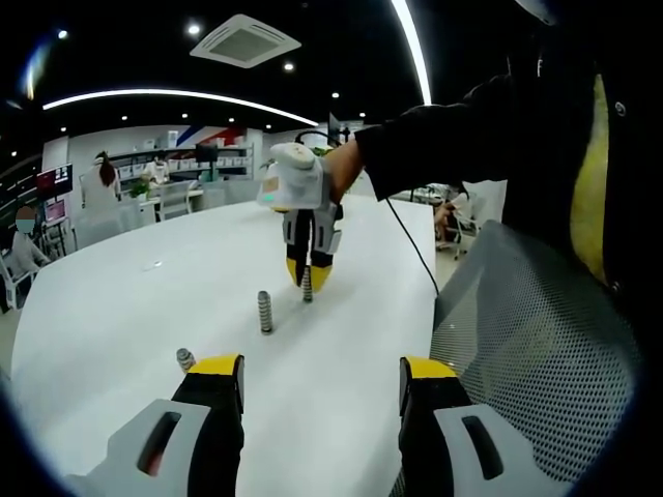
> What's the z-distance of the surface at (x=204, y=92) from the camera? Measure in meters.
About 2.636 m.
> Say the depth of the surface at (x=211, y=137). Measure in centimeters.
About 485.4 cm.
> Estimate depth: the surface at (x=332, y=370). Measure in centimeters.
About 21.2 cm.
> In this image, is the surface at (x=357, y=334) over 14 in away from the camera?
No.
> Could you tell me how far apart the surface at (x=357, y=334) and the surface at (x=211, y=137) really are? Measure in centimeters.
About 662.0 cm.
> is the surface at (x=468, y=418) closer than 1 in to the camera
No.
